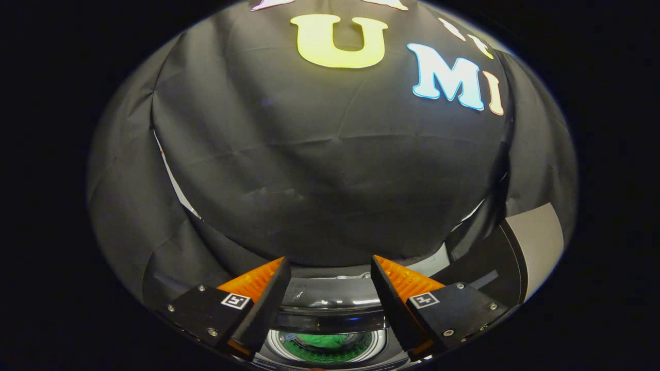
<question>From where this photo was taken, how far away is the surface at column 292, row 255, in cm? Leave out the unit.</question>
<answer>75.3</answer>
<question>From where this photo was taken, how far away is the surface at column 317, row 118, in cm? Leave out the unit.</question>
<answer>45.6</answer>
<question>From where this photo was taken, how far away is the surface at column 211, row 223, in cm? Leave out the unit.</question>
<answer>52.1</answer>
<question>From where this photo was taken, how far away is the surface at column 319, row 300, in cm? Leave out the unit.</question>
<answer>25.7</answer>
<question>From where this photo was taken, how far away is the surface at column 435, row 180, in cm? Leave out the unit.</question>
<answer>66.4</answer>
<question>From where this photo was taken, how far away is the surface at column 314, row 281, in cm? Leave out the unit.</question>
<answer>28.9</answer>
